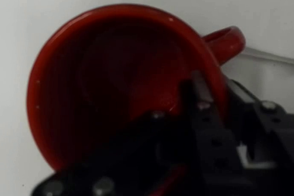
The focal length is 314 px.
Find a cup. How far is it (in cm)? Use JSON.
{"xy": [108, 82], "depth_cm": 20.6}
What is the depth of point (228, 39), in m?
0.182
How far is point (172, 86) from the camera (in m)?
0.205
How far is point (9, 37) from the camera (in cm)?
25.2
